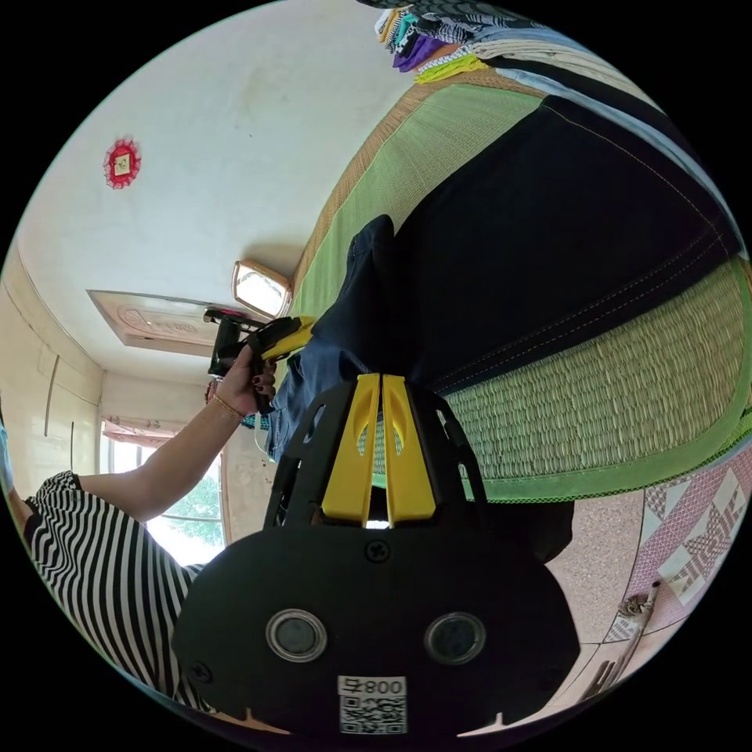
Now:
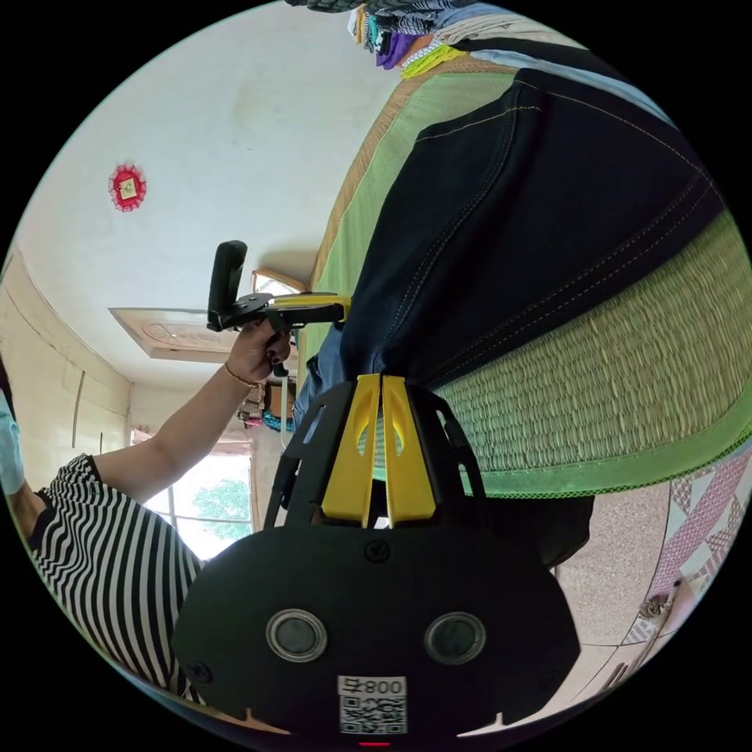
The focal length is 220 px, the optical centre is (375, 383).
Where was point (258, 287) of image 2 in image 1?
[240, 279]
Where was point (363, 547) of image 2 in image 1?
on the gripper
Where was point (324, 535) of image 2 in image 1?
on the gripper
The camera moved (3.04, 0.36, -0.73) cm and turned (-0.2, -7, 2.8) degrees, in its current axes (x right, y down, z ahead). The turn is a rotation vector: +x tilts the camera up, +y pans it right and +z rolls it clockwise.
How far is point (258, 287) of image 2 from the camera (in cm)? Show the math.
Same point in image 1: (240, 279)
Lens distortion: too large to triangulate
Depth by eye: about 124.1 cm
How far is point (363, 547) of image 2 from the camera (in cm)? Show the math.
Same point in image 1: it moves with the camera, so can't triangulate
Depth by eye: about 4.5 cm
